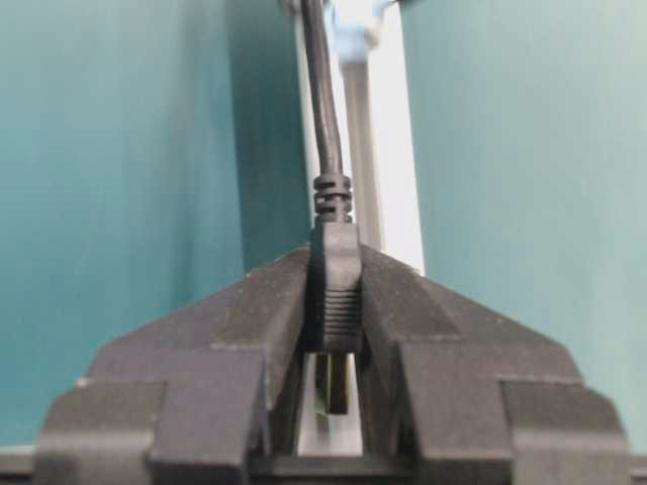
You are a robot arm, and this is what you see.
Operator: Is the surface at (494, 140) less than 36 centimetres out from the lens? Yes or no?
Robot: yes
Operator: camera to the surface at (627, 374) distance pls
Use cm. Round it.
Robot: 20 centimetres
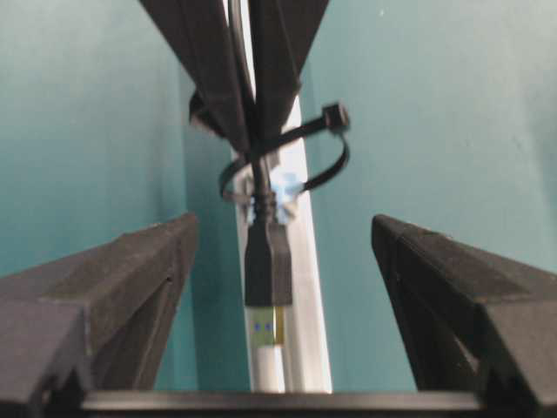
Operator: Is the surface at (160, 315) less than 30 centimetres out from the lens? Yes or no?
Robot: yes
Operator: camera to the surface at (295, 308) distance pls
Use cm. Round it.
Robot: 21 centimetres
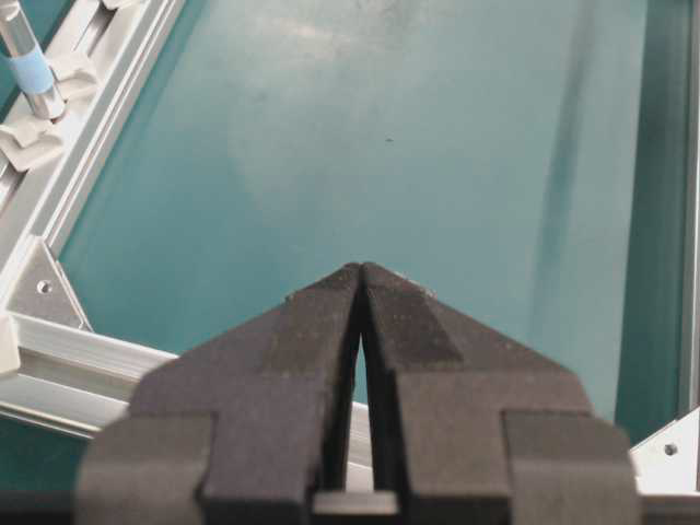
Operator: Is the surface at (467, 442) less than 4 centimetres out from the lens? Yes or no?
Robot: no
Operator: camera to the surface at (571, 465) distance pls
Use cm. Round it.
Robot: 6 centimetres
